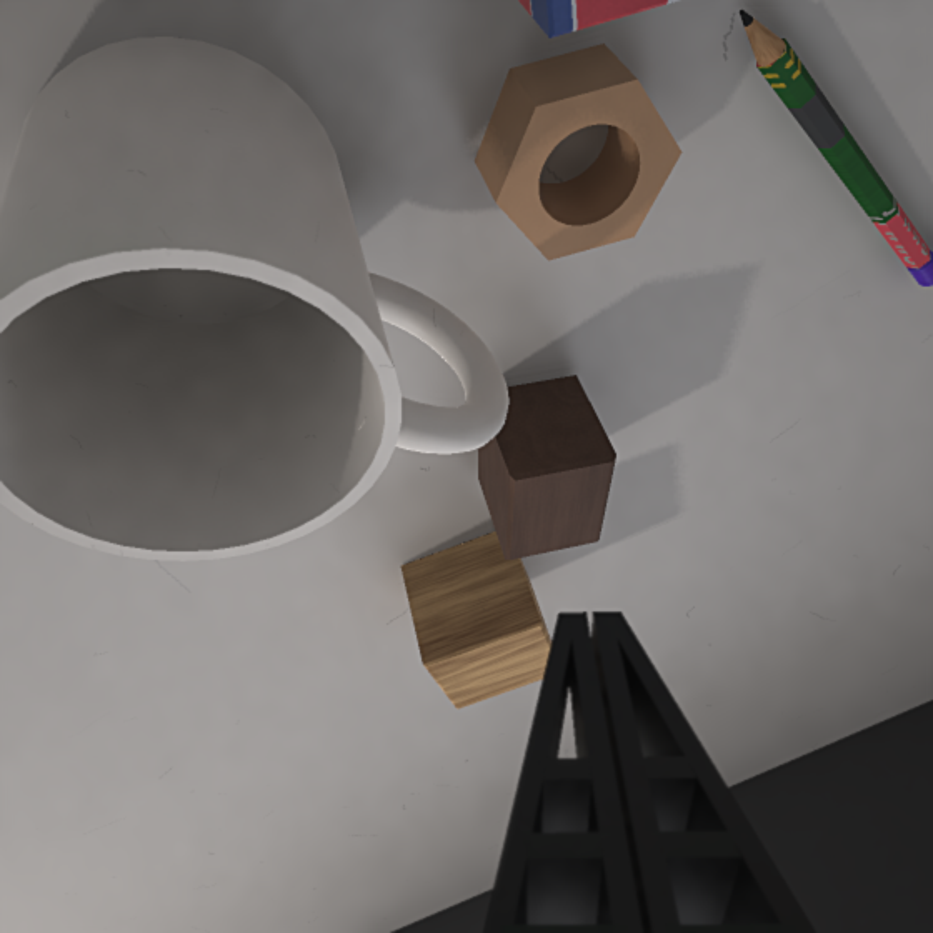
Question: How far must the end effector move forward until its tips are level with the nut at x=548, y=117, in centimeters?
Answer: around 11.1 centimeters

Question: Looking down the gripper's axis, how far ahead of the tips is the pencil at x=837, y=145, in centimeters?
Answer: around 14.9 centimeters

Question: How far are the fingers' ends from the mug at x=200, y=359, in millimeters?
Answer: around 133 millimeters

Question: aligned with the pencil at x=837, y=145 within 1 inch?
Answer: nope

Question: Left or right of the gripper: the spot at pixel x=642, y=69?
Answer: right

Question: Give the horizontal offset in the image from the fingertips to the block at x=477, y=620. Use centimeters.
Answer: left: 1.3 centimeters

